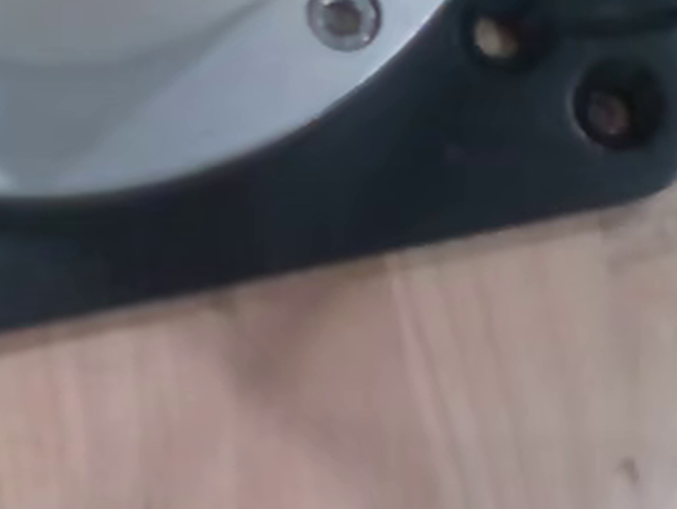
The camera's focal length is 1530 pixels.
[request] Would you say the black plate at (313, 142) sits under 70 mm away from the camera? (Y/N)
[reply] N.
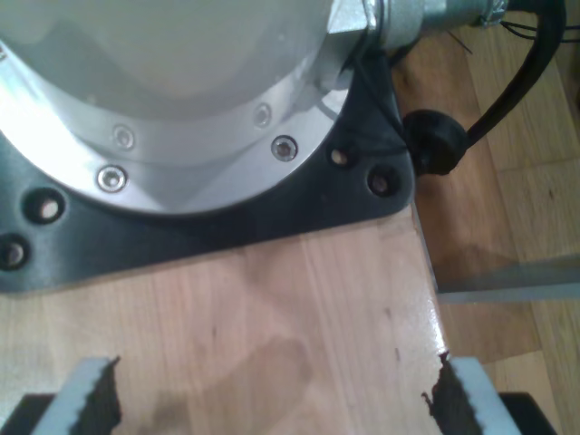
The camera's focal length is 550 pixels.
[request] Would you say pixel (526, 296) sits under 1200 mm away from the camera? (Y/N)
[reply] Y.
